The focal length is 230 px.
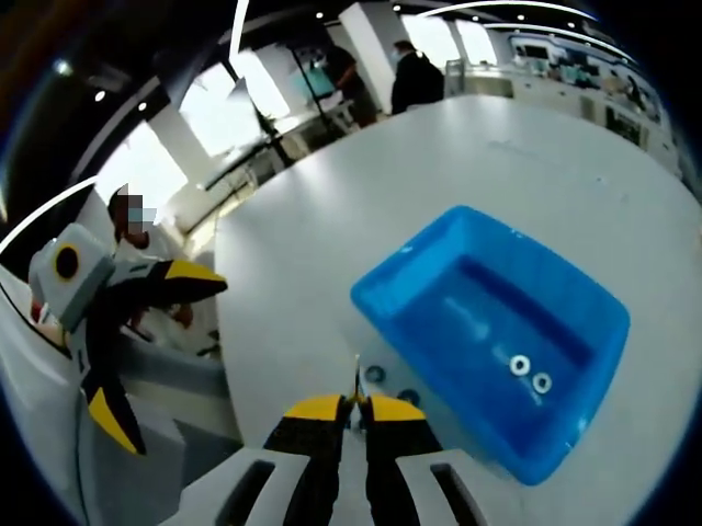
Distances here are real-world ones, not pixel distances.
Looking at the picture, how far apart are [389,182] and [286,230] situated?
0.616 feet

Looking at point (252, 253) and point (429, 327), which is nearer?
point (429, 327)

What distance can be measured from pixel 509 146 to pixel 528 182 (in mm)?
151

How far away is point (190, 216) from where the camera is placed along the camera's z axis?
3256 mm

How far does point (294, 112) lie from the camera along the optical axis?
311.4cm

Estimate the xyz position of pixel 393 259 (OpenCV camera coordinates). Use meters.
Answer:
(0.029, -0.017, 0.168)

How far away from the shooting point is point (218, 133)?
8.912 ft

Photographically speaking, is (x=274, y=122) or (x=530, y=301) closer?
(x=530, y=301)

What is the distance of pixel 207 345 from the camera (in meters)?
0.82

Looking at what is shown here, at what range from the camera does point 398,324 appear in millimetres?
187

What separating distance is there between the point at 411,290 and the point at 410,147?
38.6cm

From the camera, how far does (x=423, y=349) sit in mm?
167

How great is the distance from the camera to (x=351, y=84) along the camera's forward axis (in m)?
1.67

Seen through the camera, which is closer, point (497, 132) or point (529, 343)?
point (529, 343)

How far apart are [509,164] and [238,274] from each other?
1.571 feet

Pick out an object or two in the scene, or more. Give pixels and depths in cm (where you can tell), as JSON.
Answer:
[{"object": "white table", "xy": [286, 252], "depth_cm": 32.6}, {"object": "blue container", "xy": [411, 312], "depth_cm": 18.9}, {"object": "tweezers", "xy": [357, 384]}]

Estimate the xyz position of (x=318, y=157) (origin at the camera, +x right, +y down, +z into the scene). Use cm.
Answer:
(-10.1, -36.2, 59.9)

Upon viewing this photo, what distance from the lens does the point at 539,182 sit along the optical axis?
234 millimetres
